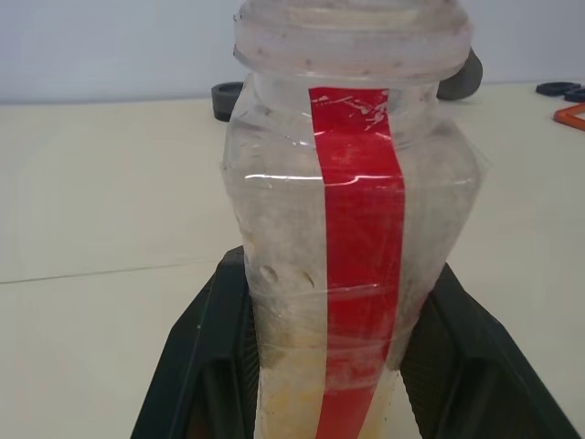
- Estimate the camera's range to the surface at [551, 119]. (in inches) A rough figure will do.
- 18 inches.
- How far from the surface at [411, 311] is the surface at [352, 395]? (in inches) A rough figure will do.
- 1 inch.
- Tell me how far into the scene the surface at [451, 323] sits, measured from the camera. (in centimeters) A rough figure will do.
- 6 centimeters.
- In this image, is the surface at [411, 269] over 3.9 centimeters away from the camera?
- Yes.
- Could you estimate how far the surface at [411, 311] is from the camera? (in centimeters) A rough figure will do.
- 7 centimeters.
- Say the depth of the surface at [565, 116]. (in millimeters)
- 452 millimeters.
